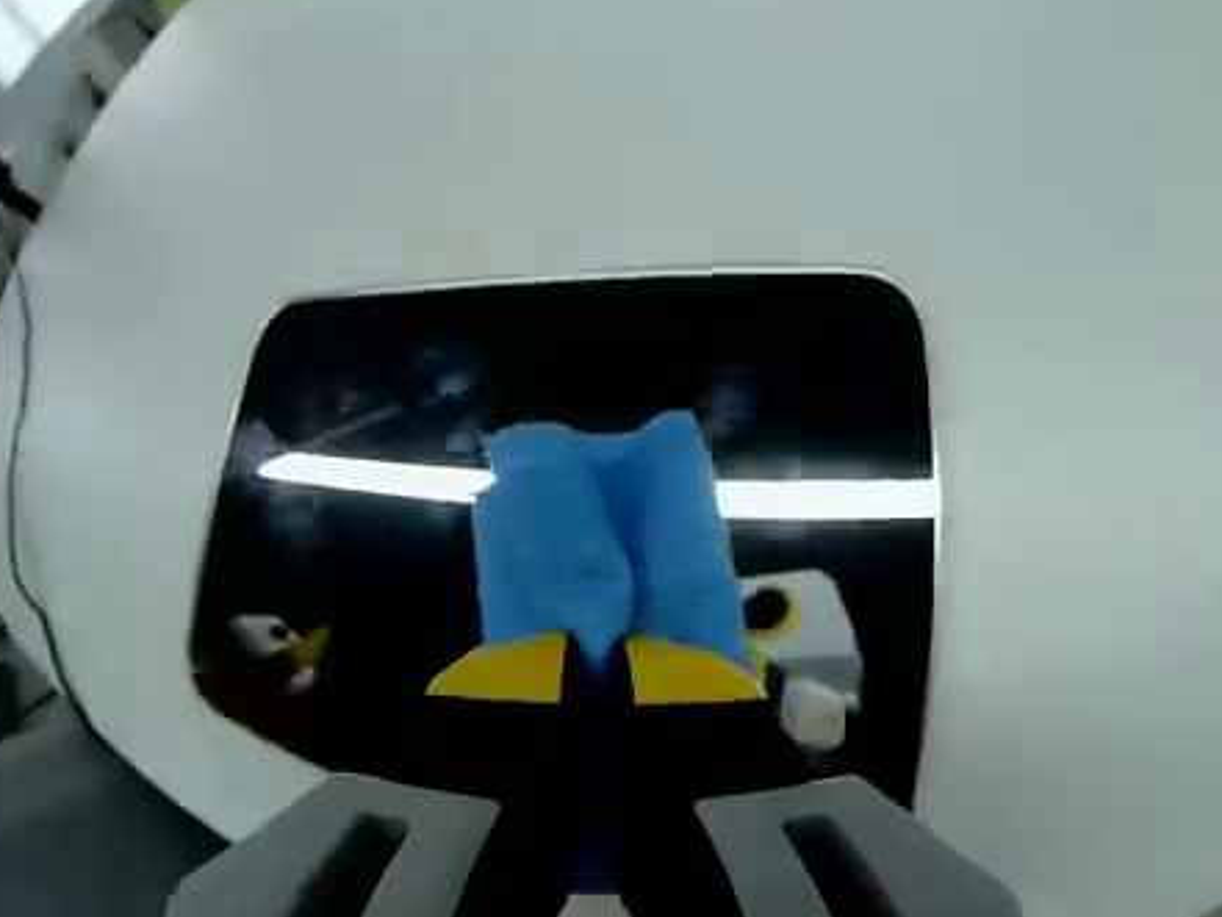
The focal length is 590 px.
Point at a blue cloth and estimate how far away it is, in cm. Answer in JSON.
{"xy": [599, 530], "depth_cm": 11.3}
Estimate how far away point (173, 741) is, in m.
0.16
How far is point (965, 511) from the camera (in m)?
0.12
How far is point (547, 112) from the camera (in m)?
0.21
